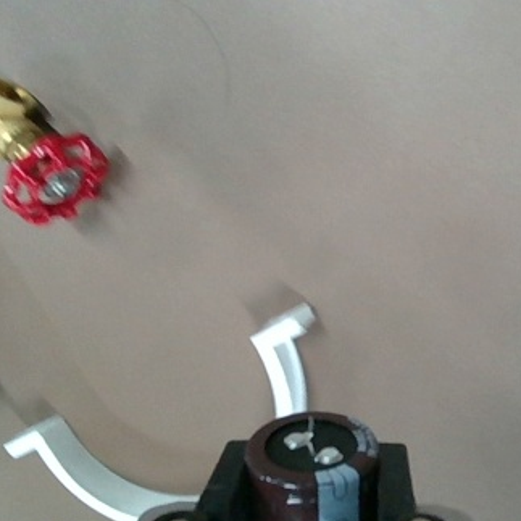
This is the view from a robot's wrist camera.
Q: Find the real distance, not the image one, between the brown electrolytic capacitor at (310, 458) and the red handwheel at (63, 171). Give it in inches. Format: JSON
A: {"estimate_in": 8}
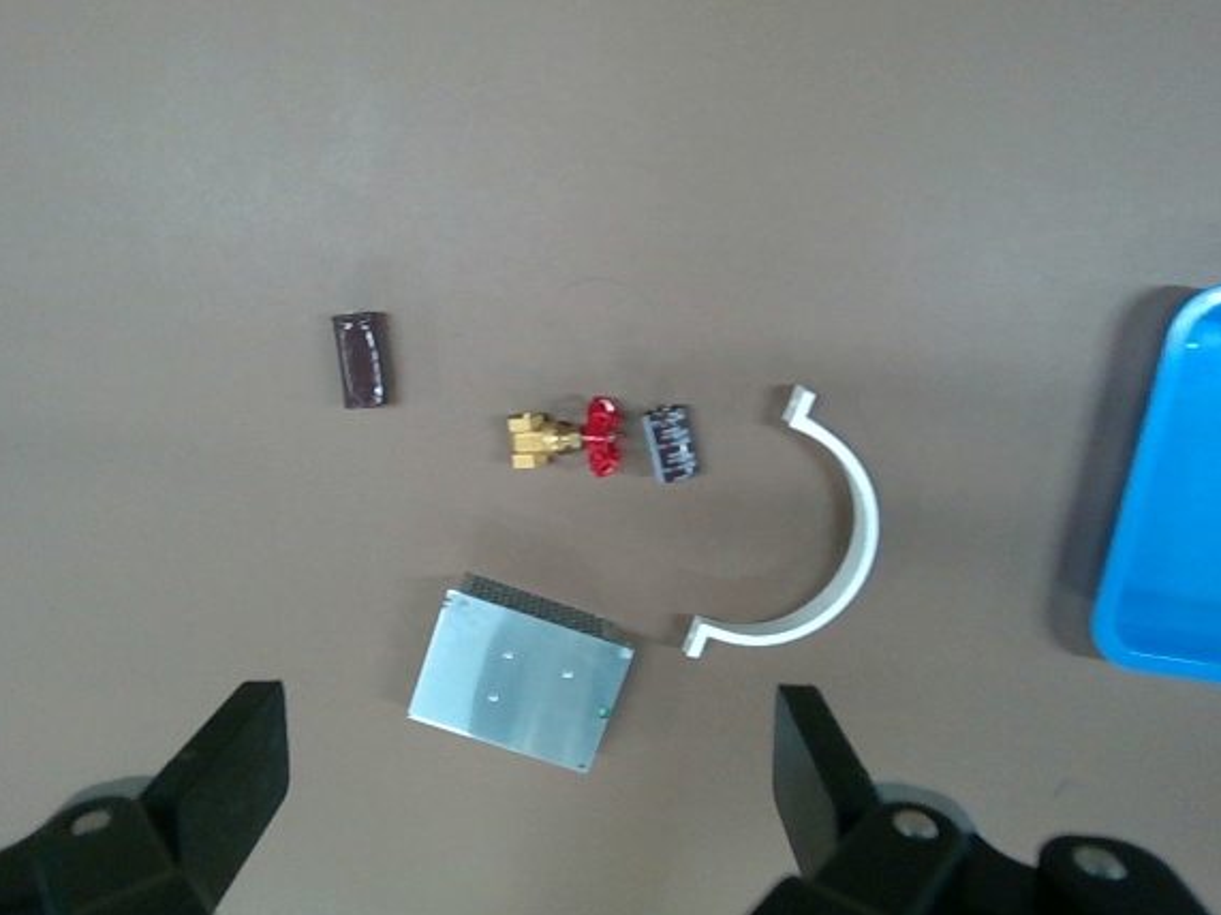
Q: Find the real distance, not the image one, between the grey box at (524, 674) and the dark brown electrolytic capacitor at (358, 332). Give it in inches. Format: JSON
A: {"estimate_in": 10}
